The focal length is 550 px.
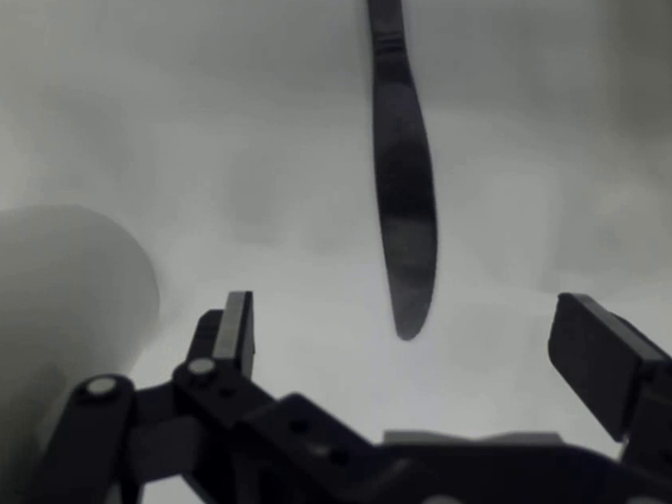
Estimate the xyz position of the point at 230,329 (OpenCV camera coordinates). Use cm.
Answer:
(-2.6, 1.9, 13.3)

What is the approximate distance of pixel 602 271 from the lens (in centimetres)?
17.2

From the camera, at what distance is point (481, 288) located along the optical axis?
0.576ft

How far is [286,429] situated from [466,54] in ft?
0.377

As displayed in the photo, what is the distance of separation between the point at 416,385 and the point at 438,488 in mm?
113

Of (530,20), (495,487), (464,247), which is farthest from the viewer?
(464,247)

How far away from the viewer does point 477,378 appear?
0.185 metres

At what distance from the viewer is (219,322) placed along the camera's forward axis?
138mm

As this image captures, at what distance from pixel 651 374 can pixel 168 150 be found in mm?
140

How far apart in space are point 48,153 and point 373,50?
108 millimetres

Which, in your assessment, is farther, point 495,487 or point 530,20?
point 530,20

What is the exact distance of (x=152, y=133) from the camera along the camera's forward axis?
16.7cm

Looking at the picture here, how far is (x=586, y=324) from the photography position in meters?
0.145

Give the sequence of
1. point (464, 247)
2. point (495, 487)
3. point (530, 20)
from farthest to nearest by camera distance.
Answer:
point (464, 247), point (530, 20), point (495, 487)

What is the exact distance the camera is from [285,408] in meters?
0.096

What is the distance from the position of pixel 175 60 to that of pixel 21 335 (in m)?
0.093

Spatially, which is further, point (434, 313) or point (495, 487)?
point (434, 313)

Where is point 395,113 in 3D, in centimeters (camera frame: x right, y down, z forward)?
(1.7, -4.0, 16.0)

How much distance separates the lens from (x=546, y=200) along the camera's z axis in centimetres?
16.6

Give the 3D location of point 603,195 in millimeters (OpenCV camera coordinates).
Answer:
(77, -16, 165)

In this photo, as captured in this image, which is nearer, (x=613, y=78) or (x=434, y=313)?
(x=613, y=78)

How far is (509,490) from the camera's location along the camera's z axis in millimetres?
81

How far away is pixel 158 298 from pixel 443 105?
0.364 feet
